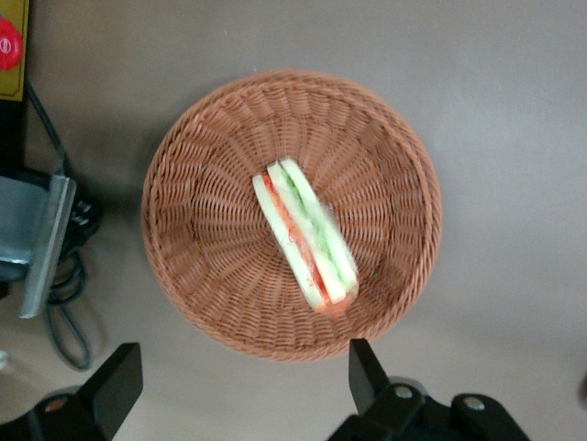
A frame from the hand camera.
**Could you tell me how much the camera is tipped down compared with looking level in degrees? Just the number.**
76

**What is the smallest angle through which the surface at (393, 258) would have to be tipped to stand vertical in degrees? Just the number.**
28

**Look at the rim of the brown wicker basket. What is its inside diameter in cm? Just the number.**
27.2

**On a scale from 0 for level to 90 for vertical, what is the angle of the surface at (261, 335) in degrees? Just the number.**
59

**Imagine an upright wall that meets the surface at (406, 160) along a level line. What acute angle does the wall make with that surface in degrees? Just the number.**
26

